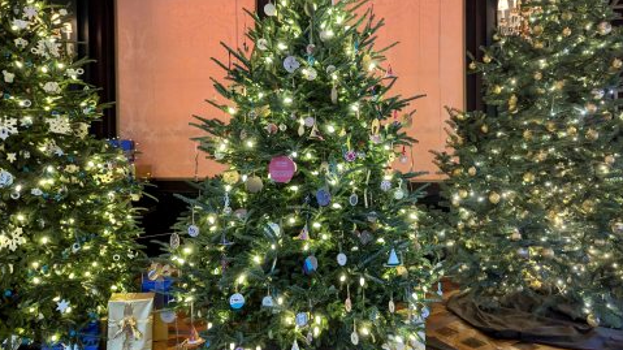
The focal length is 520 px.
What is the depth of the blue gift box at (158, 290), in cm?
387.9
